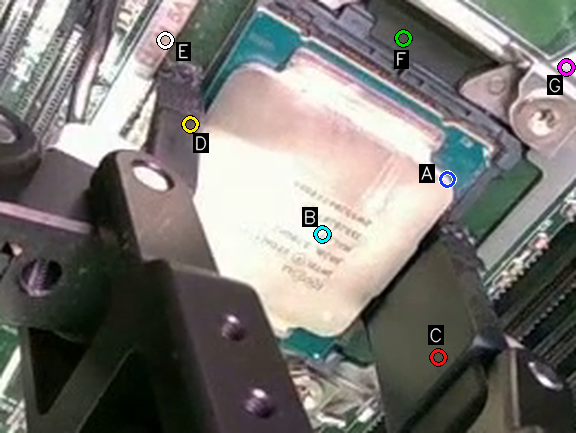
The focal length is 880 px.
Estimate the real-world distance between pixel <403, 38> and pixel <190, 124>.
roughly 3.9 centimeters
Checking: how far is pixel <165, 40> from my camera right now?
roughly 14.2 centimeters
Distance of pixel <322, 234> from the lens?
roughly 14.6 centimeters
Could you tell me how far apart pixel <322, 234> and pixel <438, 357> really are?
roughly 2.9 centimeters
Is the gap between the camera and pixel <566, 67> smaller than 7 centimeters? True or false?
false
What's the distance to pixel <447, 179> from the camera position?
roughly 14.2 centimeters
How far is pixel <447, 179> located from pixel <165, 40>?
roughly 5.1 centimeters
